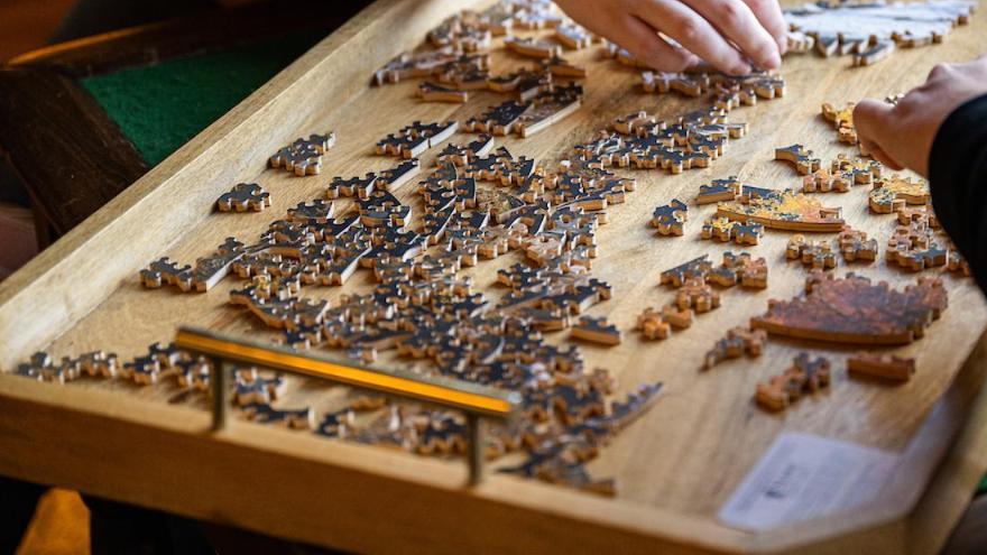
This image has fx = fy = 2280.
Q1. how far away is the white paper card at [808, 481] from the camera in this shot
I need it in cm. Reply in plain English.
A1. The white paper card at [808, 481] lies at roughly 97.5cm from the camera.

